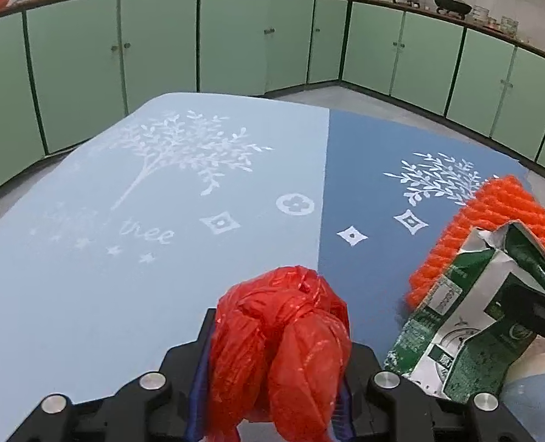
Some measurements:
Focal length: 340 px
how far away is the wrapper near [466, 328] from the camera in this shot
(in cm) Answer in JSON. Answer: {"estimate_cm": 15.3}
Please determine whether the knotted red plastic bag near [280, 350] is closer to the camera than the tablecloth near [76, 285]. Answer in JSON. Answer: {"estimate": true}
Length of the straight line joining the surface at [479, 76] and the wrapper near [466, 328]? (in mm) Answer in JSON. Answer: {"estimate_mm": 2243}
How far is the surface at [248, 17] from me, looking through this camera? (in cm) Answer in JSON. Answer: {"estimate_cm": 165.6}
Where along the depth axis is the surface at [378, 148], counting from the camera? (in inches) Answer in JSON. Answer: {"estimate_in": 15.6}
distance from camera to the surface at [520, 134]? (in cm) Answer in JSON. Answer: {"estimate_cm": 168.2}
